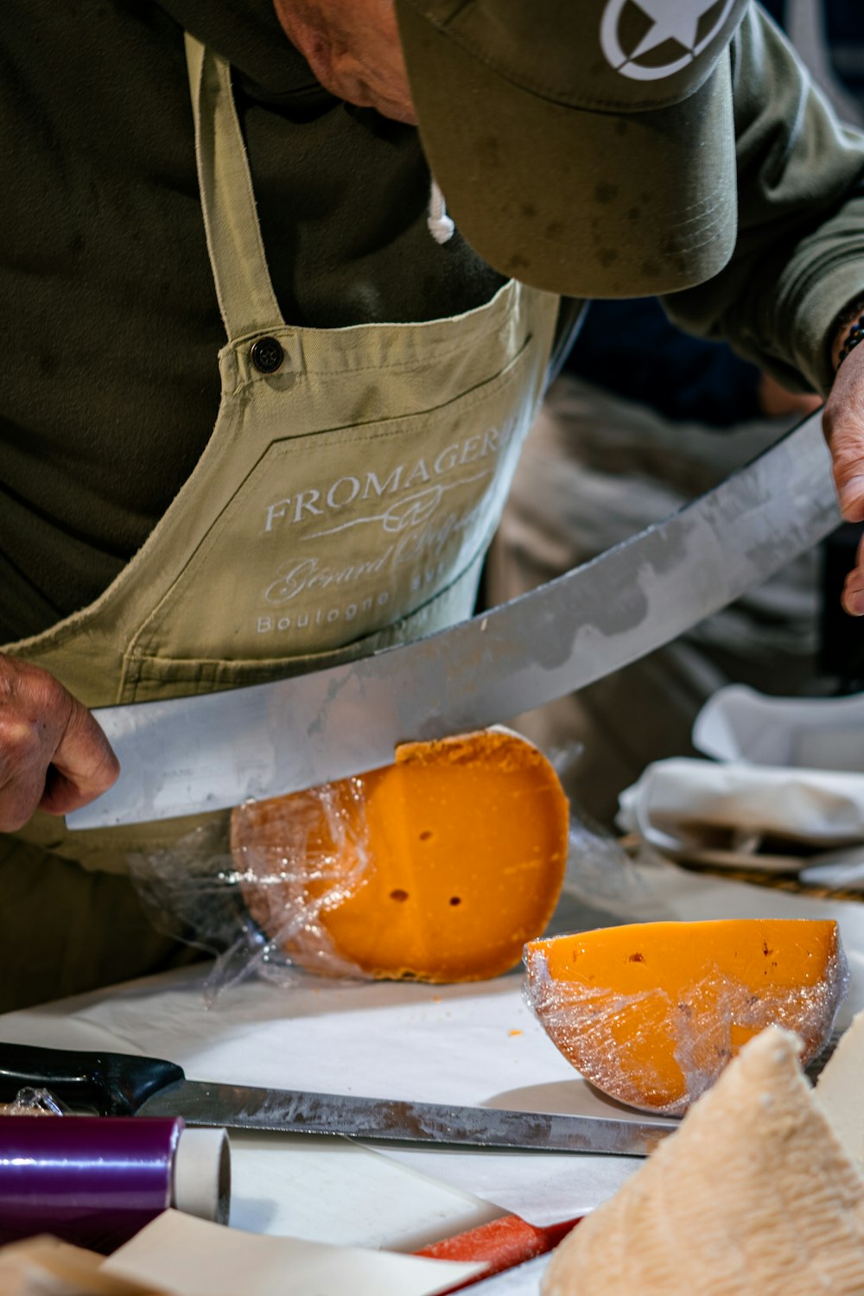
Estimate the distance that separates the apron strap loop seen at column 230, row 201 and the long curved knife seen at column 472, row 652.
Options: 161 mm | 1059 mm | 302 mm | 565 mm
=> 302 mm
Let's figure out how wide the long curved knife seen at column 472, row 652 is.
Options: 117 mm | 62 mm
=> 62 mm
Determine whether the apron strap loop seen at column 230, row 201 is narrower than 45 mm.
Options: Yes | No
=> Yes
